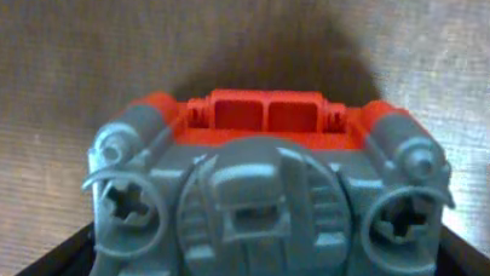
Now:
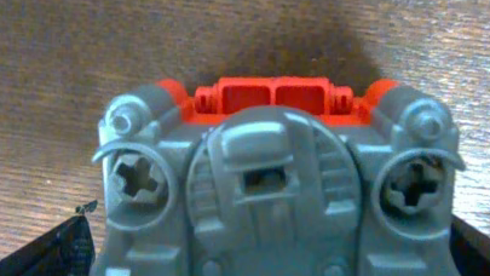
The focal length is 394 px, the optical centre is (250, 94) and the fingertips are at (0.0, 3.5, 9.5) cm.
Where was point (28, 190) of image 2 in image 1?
[17, 150]
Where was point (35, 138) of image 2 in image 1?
[21, 94]
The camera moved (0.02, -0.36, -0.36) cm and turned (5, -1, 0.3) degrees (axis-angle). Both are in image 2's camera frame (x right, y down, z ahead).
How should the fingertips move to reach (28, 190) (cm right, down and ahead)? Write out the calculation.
Match in image 1: (17, 150)
Lens distortion: small
Without the rotation = (17, 150) rotated by (-5, 1, -0.3) degrees = (23, 186)
Parallax in x = 23 - 28 = -5 px, too small to triangulate
Depth ~ 12.3 cm
Right of the camera = (x - centre x) * depth / focal length = (28 - 250) * 12.3 / 394 = -6.9 cm
Down from the camera = (y - centre y) * depth / focal length = (190 - 94) * 12.3 / 394 = 3.0 cm
Offset = (right, down, depth) - fingertips = (-6.9, 3.0, 12.3) - (0.0, 3.5, 9.5) = (-6.9, -0.5, 2.8) cm
Between the fingers? no
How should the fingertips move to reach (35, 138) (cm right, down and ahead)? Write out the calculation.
Match in image 1: (21, 94)
Lens distortion: small
Without the rotation = (21, 94) rotated by (-5, 1, -0.3) degrees = (29, 129)
Parallax in y = 129 - 138 = -9 px, too small to triangulate
Depth ~ 12.1 cm
Right of the camera = (x - centre x) * depth / focal length = (35 - 250) * 12.1 / 394 = -6.6 cm
Down from the camera = (y - centre y) * depth / focal length = (138 - 94) * 12.1 / 394 = 1.4 cm
Offset = (right, down, depth) - fingertips = (-6.6, 1.4, 12.1) - (0.0, 3.5, 9.5) = (-6.6, -2.1, 2.6) cm
Between the fingers? no
